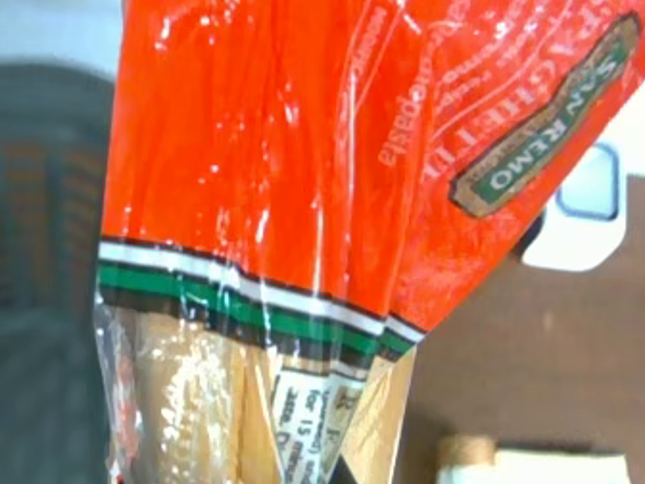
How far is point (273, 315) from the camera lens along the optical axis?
0.07 m

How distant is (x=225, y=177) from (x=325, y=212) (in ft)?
0.04

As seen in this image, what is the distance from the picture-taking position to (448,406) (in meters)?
0.59

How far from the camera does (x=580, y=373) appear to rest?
0.66m

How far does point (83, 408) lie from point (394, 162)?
0.45 meters

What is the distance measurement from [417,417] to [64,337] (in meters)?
0.32

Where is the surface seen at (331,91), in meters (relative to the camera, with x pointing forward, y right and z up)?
(0.078, 0.001, 0.019)

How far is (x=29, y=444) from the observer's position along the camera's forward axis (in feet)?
1.43

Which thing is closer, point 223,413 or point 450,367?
point 223,413

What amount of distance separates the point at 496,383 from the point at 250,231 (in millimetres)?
591

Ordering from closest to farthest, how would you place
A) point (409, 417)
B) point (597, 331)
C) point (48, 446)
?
point (48, 446), point (409, 417), point (597, 331)

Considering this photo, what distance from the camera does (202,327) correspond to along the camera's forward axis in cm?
7.1

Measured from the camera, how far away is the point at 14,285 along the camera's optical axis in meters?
0.44

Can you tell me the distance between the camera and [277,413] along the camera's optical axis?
71 mm

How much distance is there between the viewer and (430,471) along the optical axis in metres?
0.56

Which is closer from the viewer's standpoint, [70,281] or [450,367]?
[70,281]

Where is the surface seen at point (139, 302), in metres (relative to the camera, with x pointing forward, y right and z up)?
(0.071, -0.021, -0.007)

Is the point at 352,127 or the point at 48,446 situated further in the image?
the point at 48,446

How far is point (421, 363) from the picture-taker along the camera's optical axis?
0.61m

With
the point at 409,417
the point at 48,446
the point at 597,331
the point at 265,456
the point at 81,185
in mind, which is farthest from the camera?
the point at 597,331

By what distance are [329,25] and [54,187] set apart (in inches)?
12.38

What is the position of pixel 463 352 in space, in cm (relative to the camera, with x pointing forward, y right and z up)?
(62.6, 13.5, -10.8)
